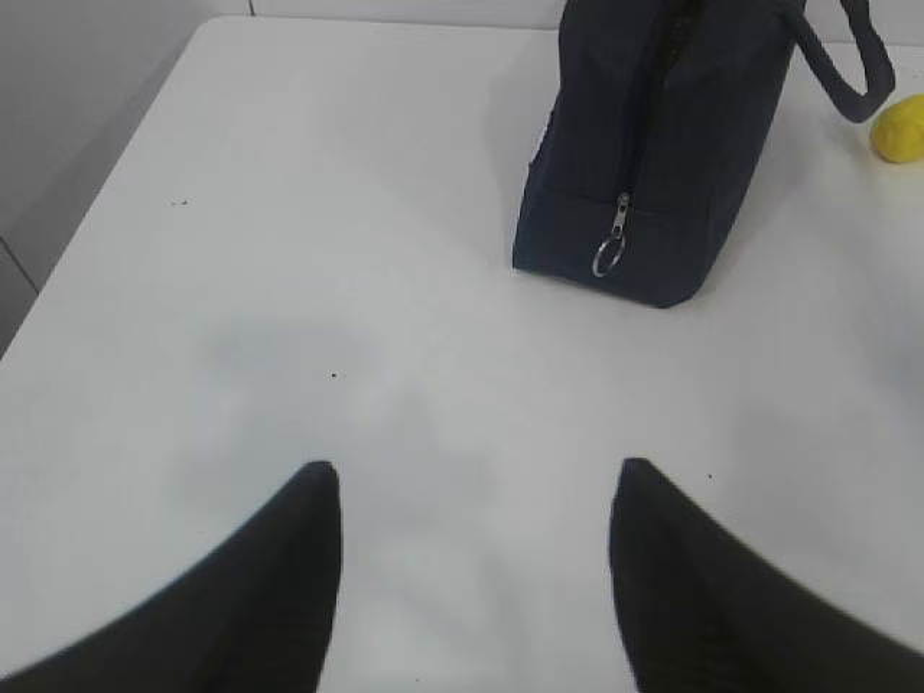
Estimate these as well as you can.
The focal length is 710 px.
### lateral offset of the zipper @ (674,22) from the gripper fingers (inches)?
right by 3.5 inches

### lateral offset of the bag @ (643,165) from the gripper fingers (inches)?
right by 3.2 inches

### Range to the zipper @ (674,22) (inches)?
roughly 12.5 inches

